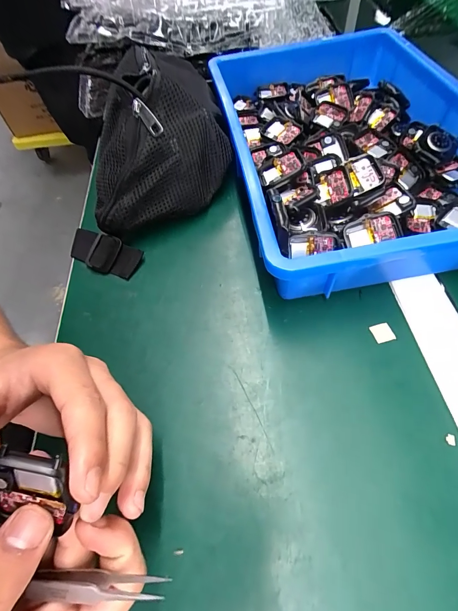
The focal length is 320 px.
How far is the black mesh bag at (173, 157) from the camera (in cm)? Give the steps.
Opposite edges: (134, 46), (134, 232)
Actual size ≈ 18.9 cm
Size in the image = 232 − 46 = 186 px
Distance from the camera = focal length × actual size / size in the image = 320 × 18.9 / 186 = 32.5 cm
